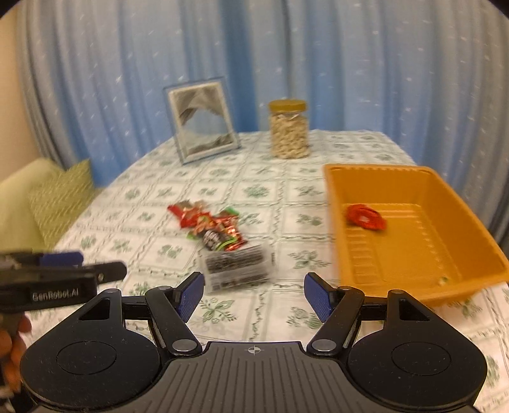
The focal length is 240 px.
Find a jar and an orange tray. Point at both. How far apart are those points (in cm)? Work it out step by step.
Jar: pixel (287, 119), depth ≈ 51.9 cm
Orange tray: pixel (435, 251), depth ≈ 26.7 cm
Offset in the image plane ≈ 33.4 cm
Depth offset = 51.9 - 26.7 = 25.2 cm
Total distance = √(offset in the image plane² + depth offset²) = √(33.4² + 25.2²) = 41.8 cm
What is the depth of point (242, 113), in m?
0.846
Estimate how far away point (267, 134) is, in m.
0.767
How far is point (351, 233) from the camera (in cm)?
32.4
